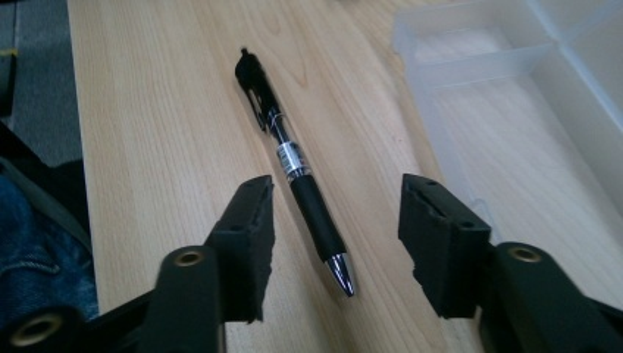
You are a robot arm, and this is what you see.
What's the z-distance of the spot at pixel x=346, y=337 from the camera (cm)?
Its depth is about 12.3 centimetres.
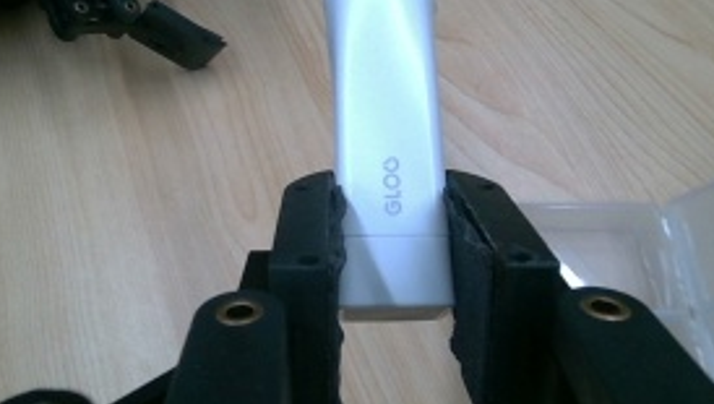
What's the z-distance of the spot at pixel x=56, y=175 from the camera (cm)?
Its depth is about 25.4 centimetres.
